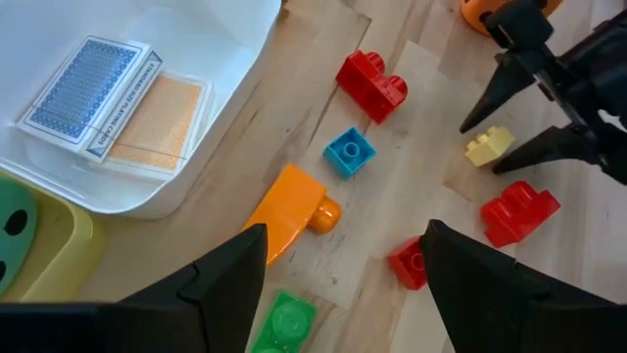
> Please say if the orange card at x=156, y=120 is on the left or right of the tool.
left
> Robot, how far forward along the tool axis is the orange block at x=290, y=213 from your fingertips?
11.6 cm
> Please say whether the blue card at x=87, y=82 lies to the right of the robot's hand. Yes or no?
no
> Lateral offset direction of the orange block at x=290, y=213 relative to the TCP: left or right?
left
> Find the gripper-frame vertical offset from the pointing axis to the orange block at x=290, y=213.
down: 4.8 cm
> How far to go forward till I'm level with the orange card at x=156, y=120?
14.5 cm
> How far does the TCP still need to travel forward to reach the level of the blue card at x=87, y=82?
13.7 cm
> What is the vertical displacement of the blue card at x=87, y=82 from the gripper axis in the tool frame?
up: 4.4 cm
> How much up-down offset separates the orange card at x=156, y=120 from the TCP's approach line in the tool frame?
up: 1.6 cm
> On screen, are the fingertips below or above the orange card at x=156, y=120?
below
